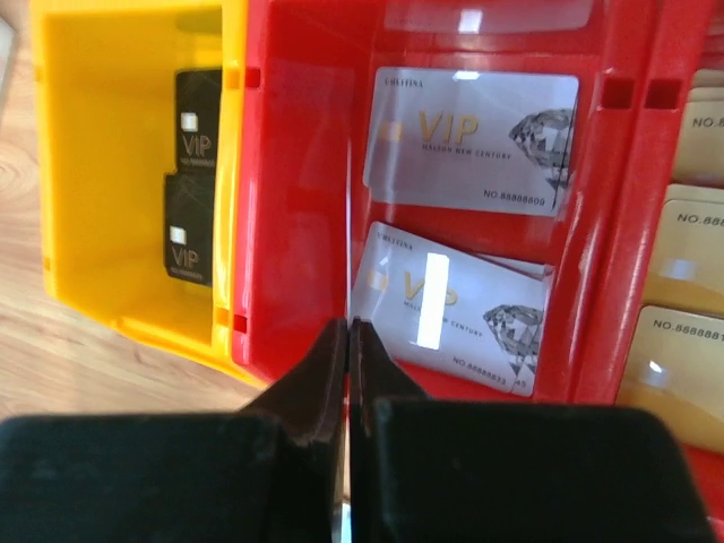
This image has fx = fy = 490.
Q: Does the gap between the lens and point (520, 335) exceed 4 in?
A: Yes.
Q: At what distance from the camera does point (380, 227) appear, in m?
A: 0.230 m.
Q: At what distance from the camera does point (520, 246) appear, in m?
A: 0.207 m from the camera.
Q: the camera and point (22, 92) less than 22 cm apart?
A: No.
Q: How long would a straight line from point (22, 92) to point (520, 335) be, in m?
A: My estimate is 0.375 m.
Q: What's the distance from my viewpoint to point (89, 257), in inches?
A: Somewhere near 9.7 in.
